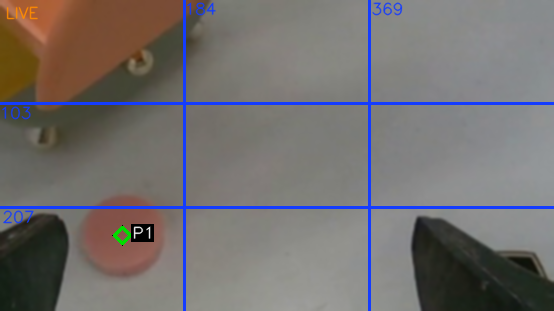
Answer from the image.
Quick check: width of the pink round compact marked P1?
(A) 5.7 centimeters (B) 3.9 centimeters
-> (A)
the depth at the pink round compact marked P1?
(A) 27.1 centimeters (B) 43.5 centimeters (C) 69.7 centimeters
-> (B)
